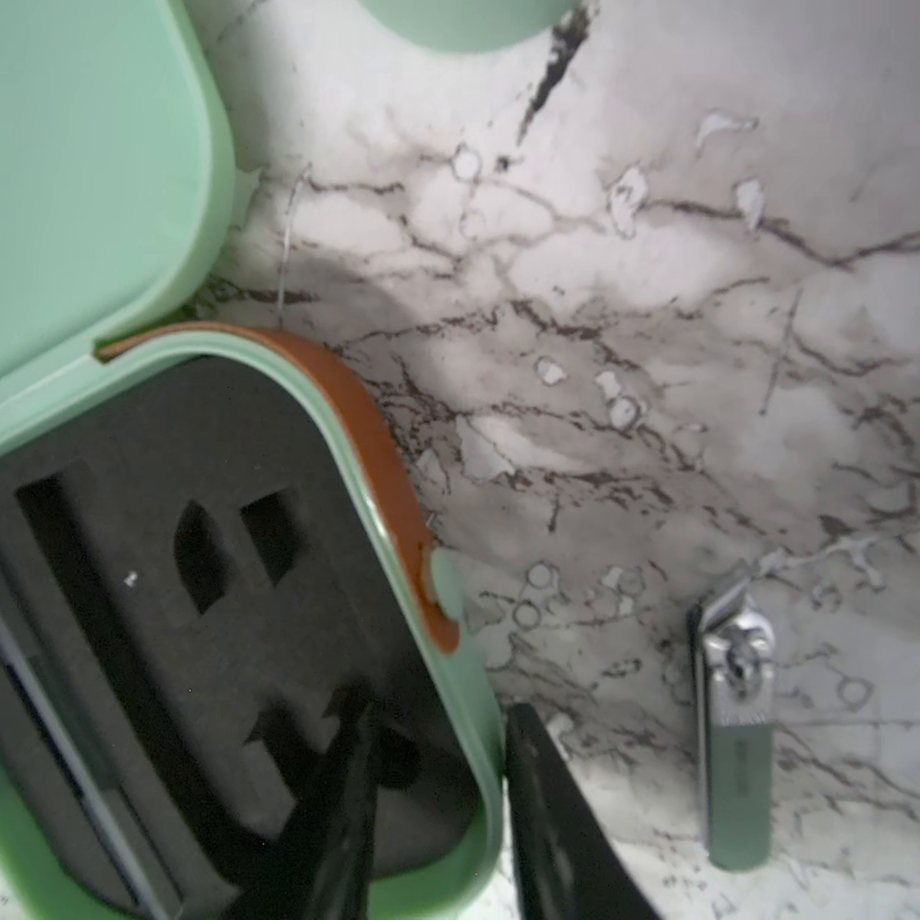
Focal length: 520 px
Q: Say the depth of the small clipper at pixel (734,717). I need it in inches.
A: The depth is 3.5 inches.
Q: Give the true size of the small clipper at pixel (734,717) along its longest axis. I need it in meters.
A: It comes to about 0.055 meters.
